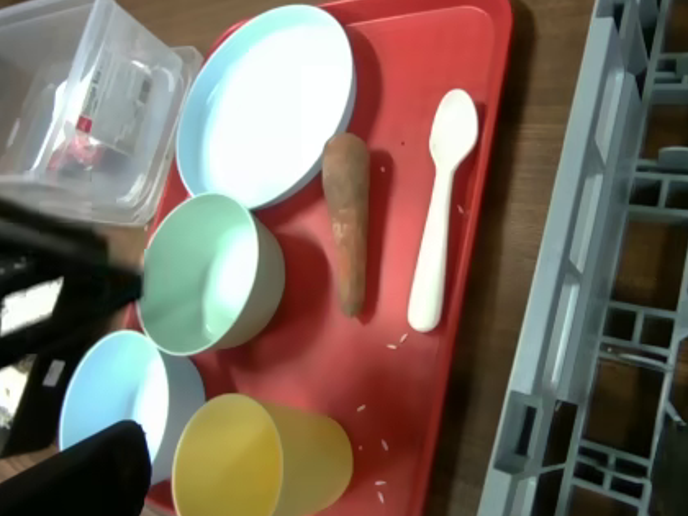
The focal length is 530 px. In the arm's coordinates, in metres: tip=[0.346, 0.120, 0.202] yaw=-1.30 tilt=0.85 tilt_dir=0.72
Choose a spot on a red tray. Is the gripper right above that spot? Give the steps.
Red tray: pixel (472, 59)
Spot straight below the gripper: (575, 436)
Offset right in the picture ≈ -0.050 m
Offset up in the picture ≈ 0.247 m
Picture right, in the arm's axes = (cos(yaw), sin(yaw)) = (cos(-1.30), sin(-1.30)) = (0.267, -0.964)
Picture up, in the arm's axes = (-sin(yaw), cos(yaw)) = (0.964, 0.267)
Move = offset right × picture right + offset up × picture up = -0.050 × (0.267, -0.964) + 0.247 × (0.964, 0.267) = (0.225, 0.114) m
Target = tip + move = (0.346, 0.120) + (0.225, 0.114) = (0.571, 0.234) m
Distance to move = √(0.225² + 0.114²) = 0.252 m
Lined up (within 0.02 m)? 0.252 ≥ 0.02, so no
